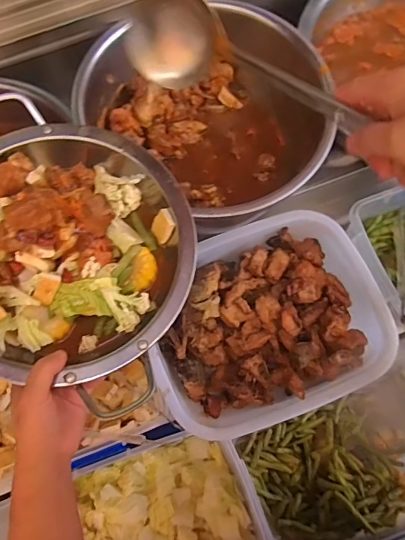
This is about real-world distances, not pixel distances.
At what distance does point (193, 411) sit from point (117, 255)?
28.6 centimetres

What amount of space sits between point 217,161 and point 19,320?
1.264 feet

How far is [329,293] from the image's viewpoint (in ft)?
2.085

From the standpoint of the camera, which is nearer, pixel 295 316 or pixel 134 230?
pixel 134 230

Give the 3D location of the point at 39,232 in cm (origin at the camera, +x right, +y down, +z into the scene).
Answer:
(-16.4, -3.6, 42.3)

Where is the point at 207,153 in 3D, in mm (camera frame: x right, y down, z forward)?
(4, -173, 671)

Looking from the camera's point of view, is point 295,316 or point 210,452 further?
point 210,452

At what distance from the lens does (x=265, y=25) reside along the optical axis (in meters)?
0.610

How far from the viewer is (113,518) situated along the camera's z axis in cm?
60.1

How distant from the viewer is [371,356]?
0.601 meters

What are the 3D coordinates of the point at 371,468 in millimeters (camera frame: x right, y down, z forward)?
(240, 286, 611)

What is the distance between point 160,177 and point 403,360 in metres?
0.438

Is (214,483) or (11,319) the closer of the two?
(11,319)

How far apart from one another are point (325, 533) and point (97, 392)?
1.210 ft

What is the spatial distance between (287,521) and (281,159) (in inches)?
20.66

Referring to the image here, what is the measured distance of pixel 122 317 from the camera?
419 millimetres

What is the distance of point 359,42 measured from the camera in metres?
0.707

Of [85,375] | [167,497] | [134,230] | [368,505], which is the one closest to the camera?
[85,375]

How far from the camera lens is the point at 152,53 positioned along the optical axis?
454 mm

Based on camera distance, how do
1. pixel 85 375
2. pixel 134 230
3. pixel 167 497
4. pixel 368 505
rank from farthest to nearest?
pixel 167 497 > pixel 368 505 > pixel 134 230 > pixel 85 375

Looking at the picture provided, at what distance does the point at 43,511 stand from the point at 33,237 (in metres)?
0.253

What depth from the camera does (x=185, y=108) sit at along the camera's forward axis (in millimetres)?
682

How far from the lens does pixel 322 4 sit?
0.668 m
